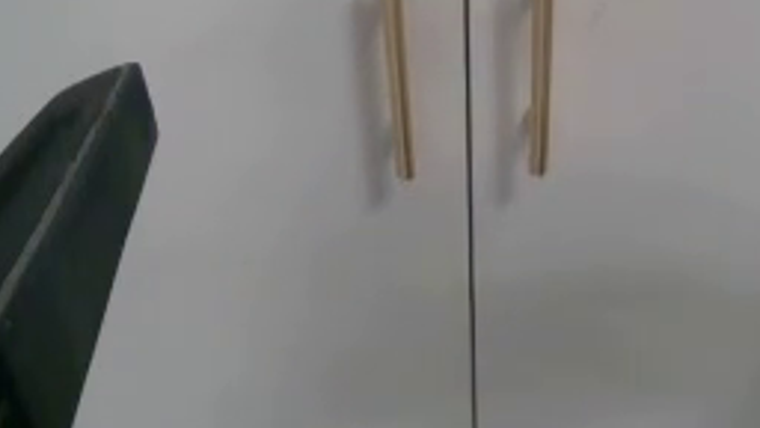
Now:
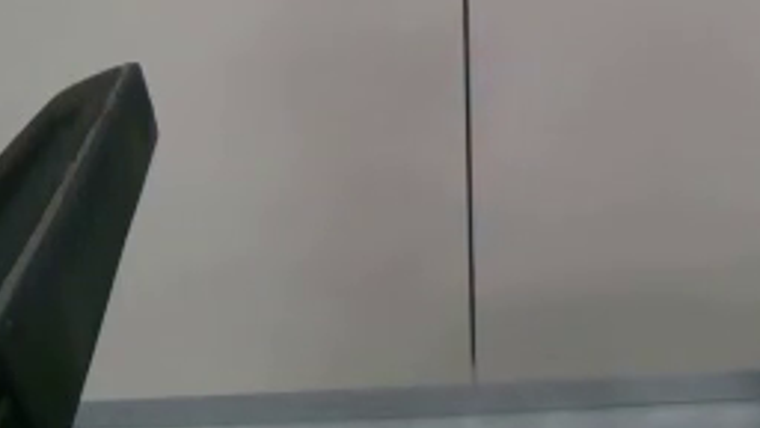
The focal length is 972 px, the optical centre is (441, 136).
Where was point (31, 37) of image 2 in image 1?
[115, 289]
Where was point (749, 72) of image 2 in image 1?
[703, 308]
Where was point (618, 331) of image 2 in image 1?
out of view
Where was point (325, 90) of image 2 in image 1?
[353, 323]
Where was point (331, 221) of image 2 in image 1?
[355, 411]
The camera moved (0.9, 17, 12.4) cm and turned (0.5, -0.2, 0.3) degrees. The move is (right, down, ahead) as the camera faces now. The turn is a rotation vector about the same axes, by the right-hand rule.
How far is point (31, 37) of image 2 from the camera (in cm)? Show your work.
In image 1: (115, 289)
Lens distortion: small
With the camera's turn undone = (115, 289) rotated by (-0.5, 0.2, -0.3) degrees = (119, 299)
Disparity in y = 299 − 37 = 262 px
Pixels from centre = 299 − 136 = 163 px
Depth = (focal length × move down − pixels from centre × move ahead) ÷ disparity = (972 × 17 − 163 × 12.4) ÷ 262 = (16524 − 2021.2) ÷ 262 = 14502.8 ÷ 262 = 55.4 cm
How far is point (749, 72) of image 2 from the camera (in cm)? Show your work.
In image 1: (703, 308)
Lens distortion: small
With the camera's turn undone = (703, 308) rotated by (-0.5, 0.2, -0.3) degrees = (708, 316)
Disparity in y = 316 − 72 = 244 px
Pixels from centre = 316 − 136 = 180 px
Depth = (focal length × move down − pixels from centre × move ahead) ÷ disparity = (972 × 17 − 180 × 12.4) ÷ 244 = (16524 − 2232) ÷ 244 = 14292 ÷ 244 = 58.6 cm
